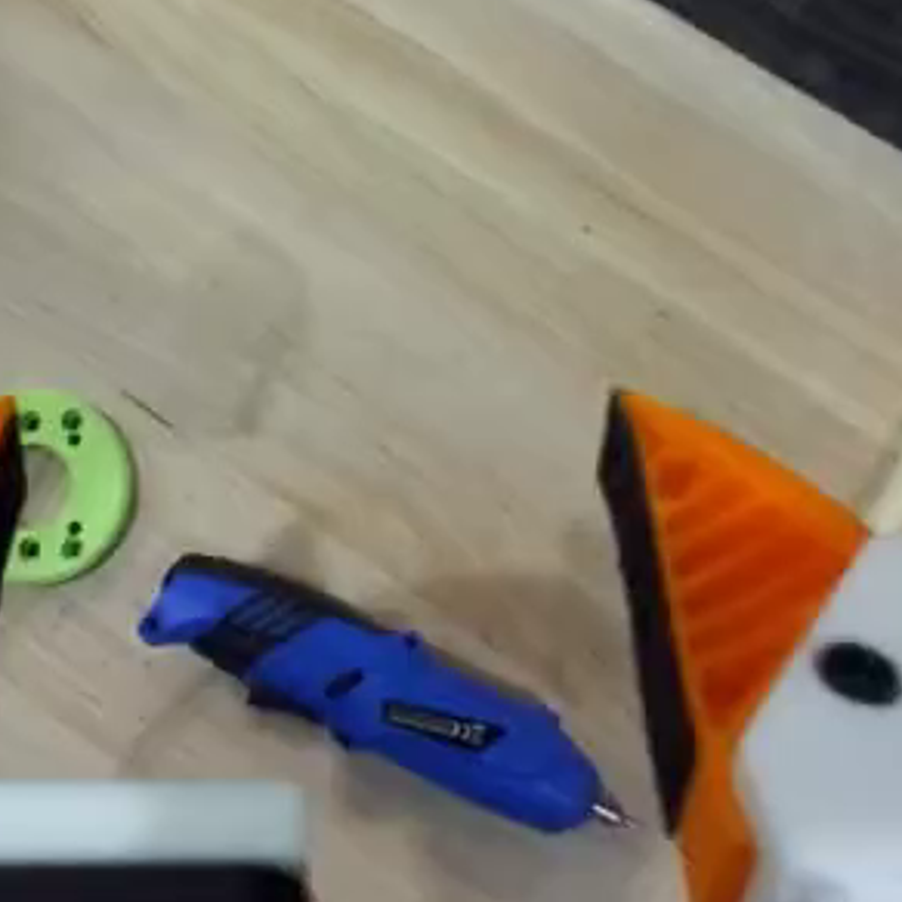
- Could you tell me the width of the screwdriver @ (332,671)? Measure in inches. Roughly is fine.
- 2 in
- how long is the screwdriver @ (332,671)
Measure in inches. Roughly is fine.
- 8 in
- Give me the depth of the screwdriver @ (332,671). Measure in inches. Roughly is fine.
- 19 in
